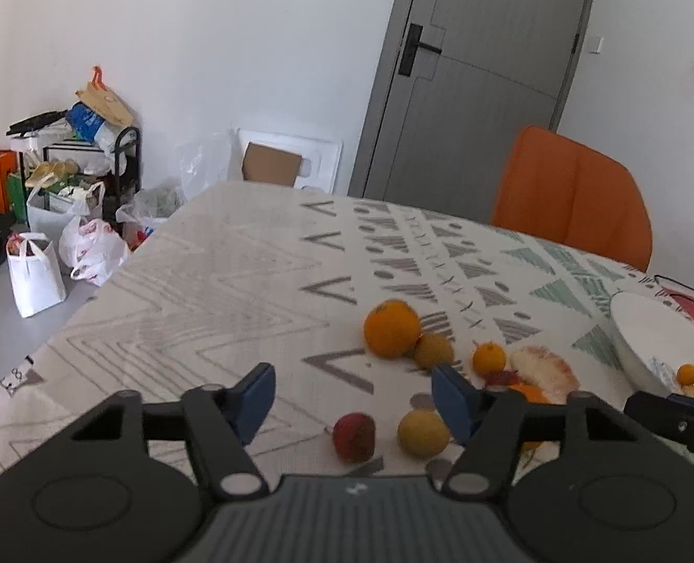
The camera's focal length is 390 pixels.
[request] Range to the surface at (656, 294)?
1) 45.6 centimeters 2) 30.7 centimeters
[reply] 1
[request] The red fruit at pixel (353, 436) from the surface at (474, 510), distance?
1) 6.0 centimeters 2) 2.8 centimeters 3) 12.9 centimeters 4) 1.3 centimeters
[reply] 3
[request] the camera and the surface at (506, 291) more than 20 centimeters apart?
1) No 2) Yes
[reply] 2
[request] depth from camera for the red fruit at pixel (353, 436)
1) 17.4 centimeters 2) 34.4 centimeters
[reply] 1
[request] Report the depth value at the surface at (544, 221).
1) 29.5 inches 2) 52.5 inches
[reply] 1
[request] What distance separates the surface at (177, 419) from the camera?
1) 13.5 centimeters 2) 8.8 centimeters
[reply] 2
